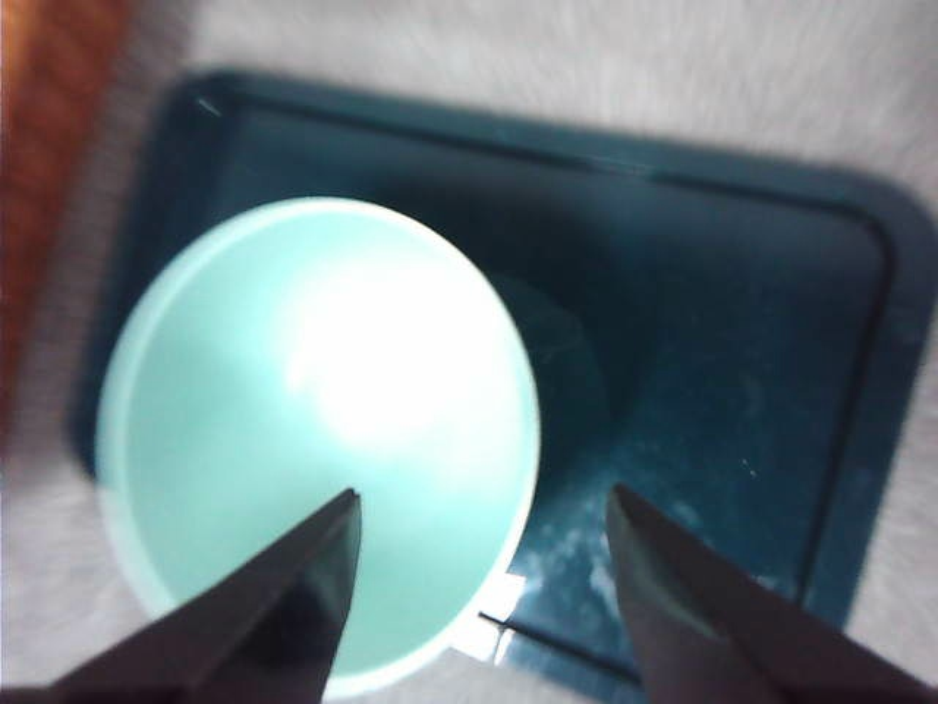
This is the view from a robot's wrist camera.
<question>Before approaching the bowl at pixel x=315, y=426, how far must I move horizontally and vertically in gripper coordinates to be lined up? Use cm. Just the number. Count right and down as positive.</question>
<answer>-5.7, 3.3</answer>
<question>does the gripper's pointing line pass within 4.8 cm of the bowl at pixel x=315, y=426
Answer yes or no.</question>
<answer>no</answer>
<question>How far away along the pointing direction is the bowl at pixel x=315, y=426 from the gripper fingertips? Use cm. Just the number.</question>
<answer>9.6</answer>
